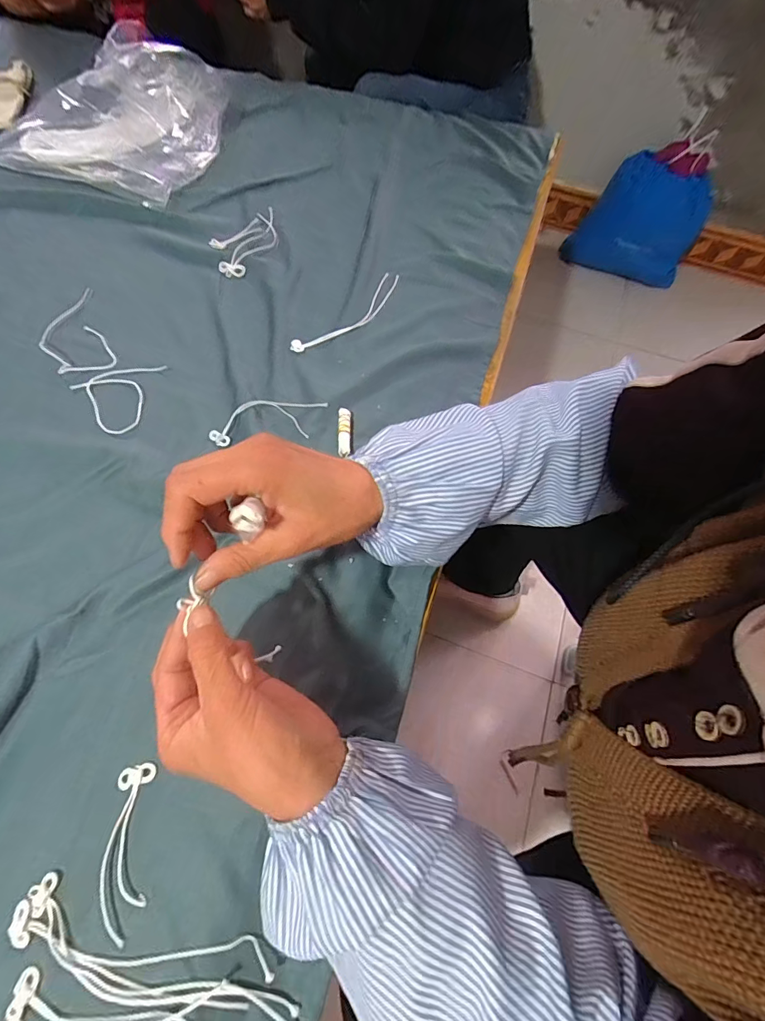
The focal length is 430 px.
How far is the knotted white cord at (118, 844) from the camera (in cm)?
29.2
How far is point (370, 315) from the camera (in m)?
0.538
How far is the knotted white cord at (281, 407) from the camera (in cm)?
45.3
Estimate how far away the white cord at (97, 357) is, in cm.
49.1
